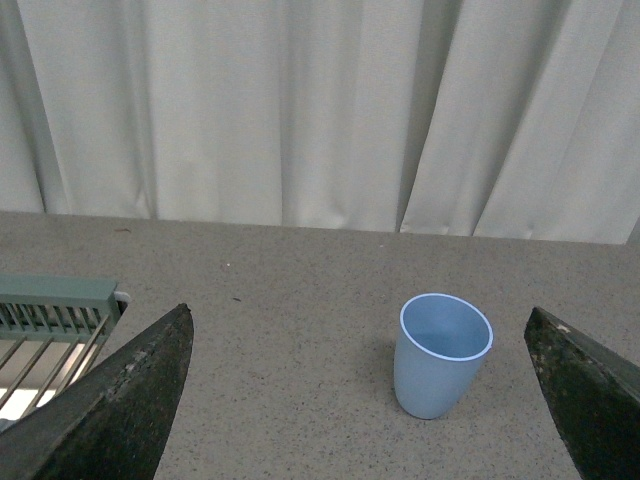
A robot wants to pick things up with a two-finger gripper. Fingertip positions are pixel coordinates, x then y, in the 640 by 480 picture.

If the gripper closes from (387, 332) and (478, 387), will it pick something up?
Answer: Yes

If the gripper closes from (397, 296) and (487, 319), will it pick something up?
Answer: No

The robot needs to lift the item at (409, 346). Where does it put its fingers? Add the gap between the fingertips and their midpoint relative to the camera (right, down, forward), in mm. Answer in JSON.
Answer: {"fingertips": [[391, 328], [490, 366]], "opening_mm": 90, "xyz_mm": [107, 90, 358]}

